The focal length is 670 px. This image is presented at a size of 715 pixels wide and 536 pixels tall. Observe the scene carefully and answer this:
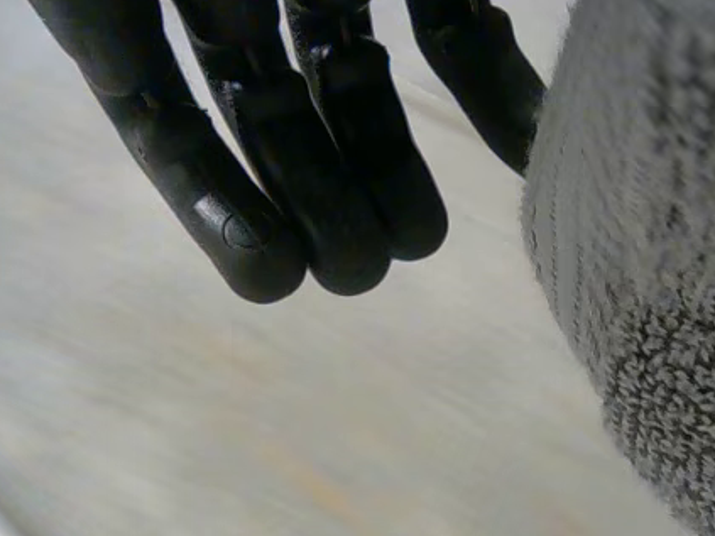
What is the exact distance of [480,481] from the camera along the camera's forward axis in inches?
20.51

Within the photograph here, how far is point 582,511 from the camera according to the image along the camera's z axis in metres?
0.490

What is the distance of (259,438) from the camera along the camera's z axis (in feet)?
1.889

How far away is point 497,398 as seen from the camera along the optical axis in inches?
21.11

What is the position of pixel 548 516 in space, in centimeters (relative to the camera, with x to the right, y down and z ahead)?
(14.9, 19.4, 49.7)

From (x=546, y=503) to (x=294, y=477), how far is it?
0.687 ft

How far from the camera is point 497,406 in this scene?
534mm

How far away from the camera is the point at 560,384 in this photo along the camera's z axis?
1.726 ft

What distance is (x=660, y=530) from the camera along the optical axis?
1.538 feet

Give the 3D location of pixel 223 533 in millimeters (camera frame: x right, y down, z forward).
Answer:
(-112, 224, 560)

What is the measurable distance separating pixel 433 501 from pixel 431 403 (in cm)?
7.9

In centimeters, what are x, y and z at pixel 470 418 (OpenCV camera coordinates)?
(9.4, 12.5, 53.8)

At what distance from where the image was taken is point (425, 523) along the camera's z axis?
523 mm

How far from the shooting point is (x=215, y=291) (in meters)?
0.622
